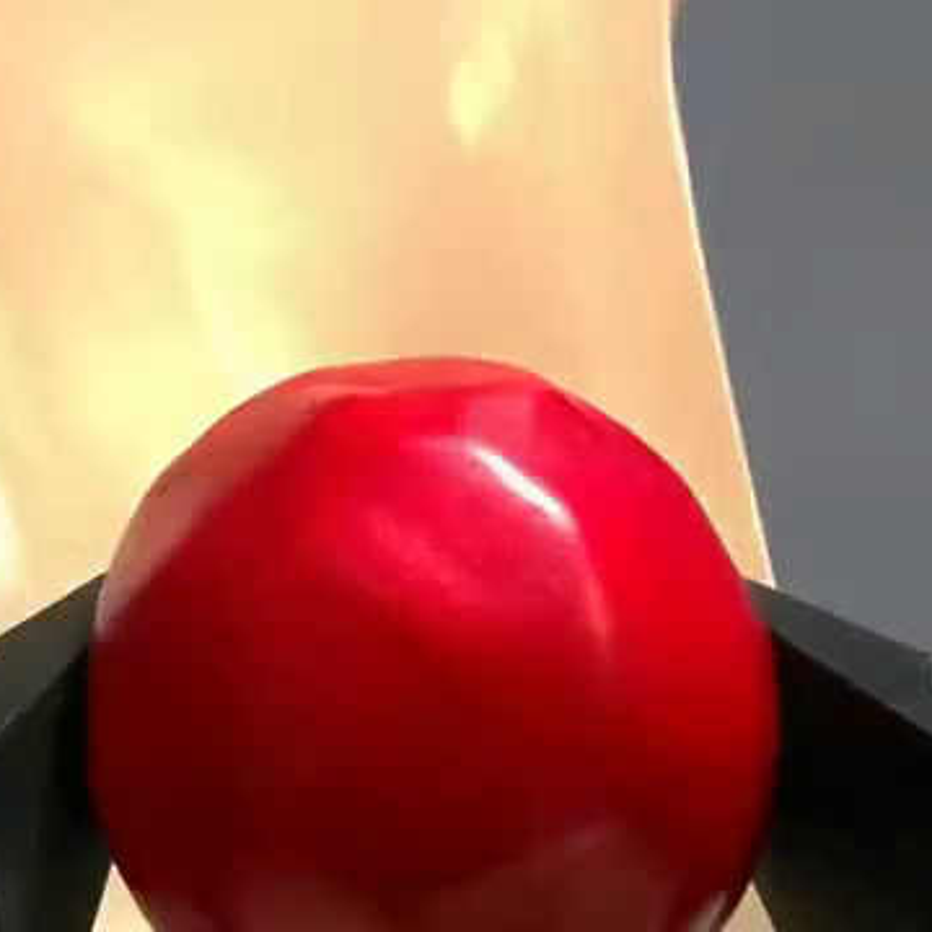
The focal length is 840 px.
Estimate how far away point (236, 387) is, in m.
0.187
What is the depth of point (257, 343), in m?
0.186
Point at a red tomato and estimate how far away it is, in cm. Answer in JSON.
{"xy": [436, 697], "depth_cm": 6.3}
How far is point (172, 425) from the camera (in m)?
0.187
